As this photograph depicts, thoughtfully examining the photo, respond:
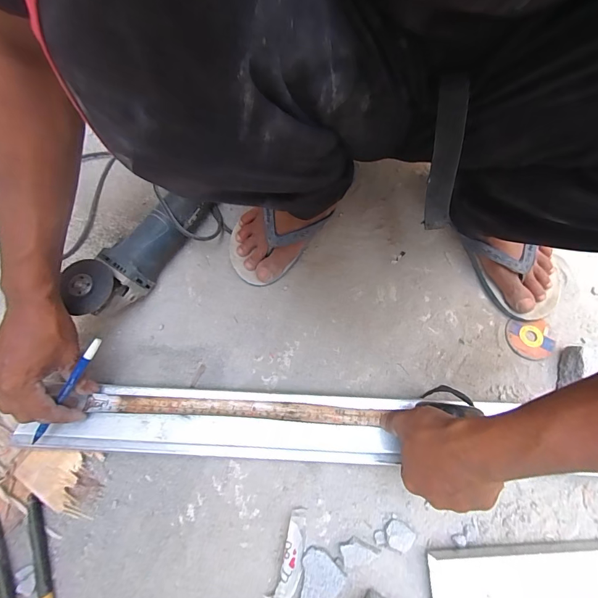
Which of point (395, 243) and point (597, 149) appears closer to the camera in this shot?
point (597, 149)

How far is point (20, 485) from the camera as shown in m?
0.458

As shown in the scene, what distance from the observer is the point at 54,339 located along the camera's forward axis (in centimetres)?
38.9

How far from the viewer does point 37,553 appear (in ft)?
1.422

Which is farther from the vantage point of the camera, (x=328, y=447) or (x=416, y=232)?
(x=416, y=232)

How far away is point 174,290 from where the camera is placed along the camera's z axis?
531 millimetres

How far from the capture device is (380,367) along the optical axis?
0.489m

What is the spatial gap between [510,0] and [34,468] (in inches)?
25.15

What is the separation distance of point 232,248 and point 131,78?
391 mm

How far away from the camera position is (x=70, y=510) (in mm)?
452

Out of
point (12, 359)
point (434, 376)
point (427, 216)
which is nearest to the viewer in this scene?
point (427, 216)

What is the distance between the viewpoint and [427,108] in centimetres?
31.5

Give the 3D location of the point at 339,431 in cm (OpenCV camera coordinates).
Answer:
(4.9, 15.7, 43.2)

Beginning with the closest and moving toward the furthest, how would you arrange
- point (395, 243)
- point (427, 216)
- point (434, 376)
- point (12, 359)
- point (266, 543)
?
point (427, 216) < point (12, 359) < point (266, 543) < point (434, 376) < point (395, 243)

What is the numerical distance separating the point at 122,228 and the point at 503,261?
1.911 feet

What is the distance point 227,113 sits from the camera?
15.1 cm

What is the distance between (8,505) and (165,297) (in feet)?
1.004

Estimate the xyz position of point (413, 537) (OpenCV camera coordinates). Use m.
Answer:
(0.134, 0.277, 0.425)

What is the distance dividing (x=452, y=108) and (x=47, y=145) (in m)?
0.361

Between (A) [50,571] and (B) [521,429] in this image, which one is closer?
(B) [521,429]

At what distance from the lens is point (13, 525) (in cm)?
44.9

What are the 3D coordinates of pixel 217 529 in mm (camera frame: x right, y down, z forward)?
(-96, 272, 441)

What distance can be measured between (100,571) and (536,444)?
488mm
